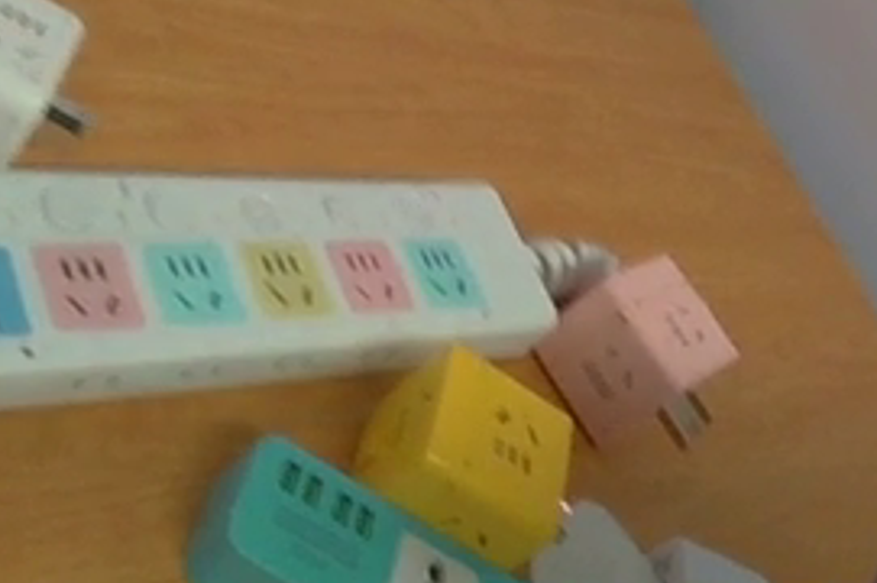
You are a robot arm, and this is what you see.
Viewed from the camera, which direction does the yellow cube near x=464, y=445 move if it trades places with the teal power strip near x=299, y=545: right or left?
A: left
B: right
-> A
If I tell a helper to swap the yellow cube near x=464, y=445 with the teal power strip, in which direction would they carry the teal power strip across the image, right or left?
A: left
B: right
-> B
